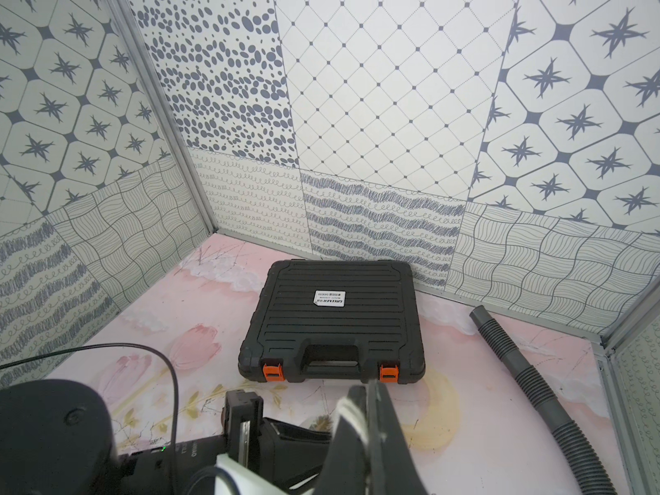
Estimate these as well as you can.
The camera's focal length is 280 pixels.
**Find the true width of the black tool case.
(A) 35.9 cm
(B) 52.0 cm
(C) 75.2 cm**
A

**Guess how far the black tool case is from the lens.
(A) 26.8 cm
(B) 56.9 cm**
B

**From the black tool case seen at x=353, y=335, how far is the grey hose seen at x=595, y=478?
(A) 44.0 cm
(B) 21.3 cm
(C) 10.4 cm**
A

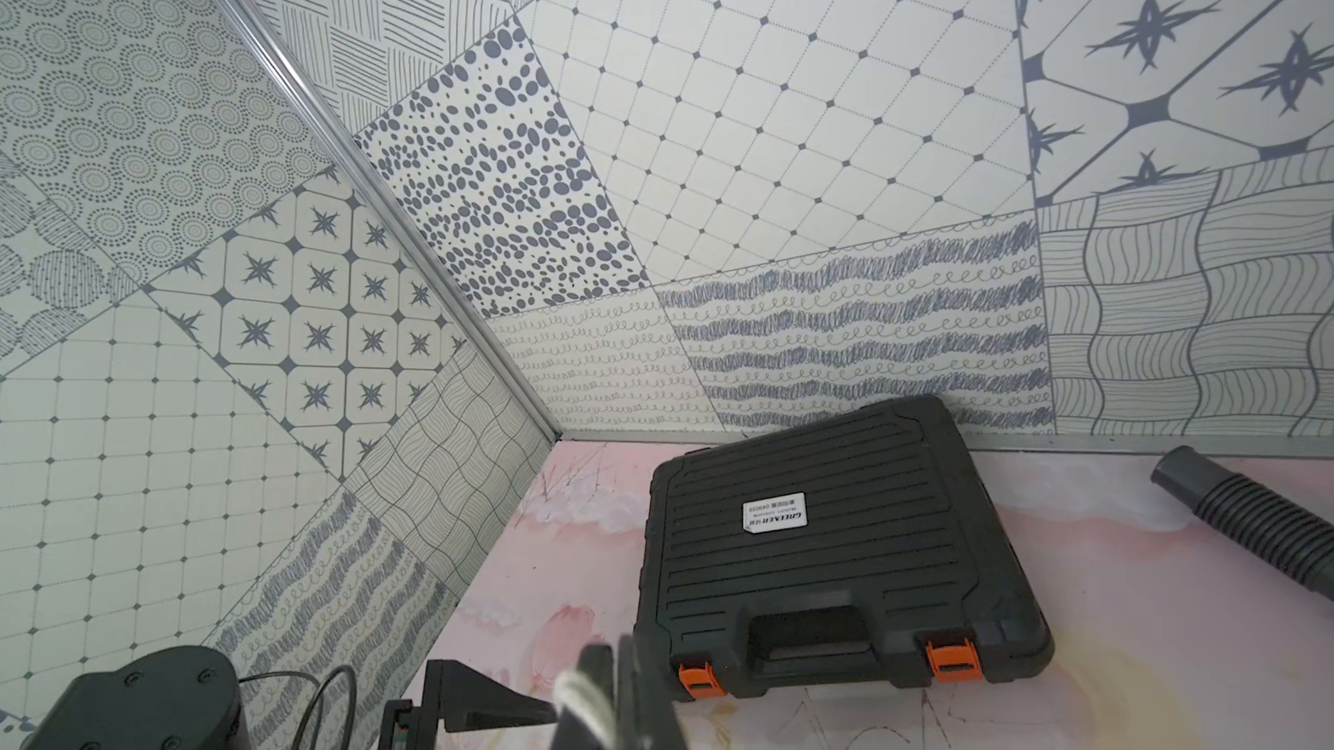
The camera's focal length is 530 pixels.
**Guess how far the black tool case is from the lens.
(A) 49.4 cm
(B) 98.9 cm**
A

